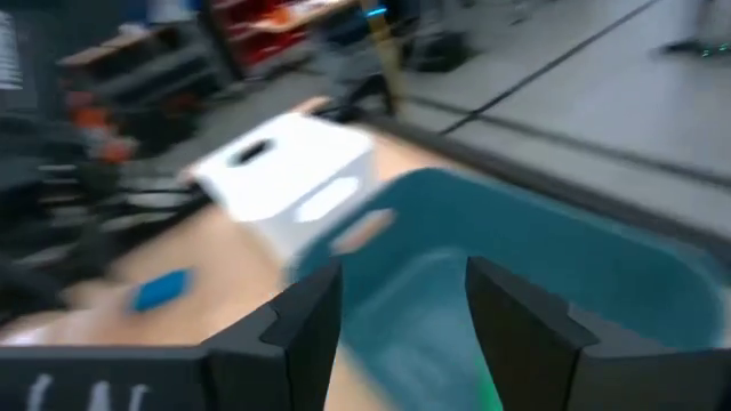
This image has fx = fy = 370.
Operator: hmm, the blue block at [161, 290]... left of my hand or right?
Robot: left
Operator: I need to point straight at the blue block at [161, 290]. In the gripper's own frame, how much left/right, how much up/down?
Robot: left: 0.228 meters, down: 0.163 meters
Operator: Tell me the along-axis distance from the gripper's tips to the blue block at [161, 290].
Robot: approx. 0.236 meters
